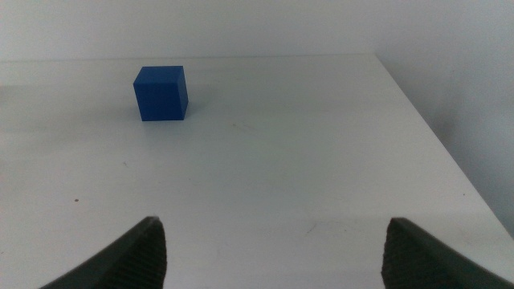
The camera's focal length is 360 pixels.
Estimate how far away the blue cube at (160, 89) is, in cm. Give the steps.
Real size ~ 6.6 cm
Endpoints: (160, 67), (161, 120)
Size in pixels = sqrt((161 - 160)**2 + (120 - 67)**2) = 53 px
Distance = focal length * real size / size in pixels = 360 * 6.6 / 53 = 44.8 cm
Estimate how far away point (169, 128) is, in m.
0.448
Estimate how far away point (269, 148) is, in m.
0.411
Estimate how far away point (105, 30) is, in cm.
60.3
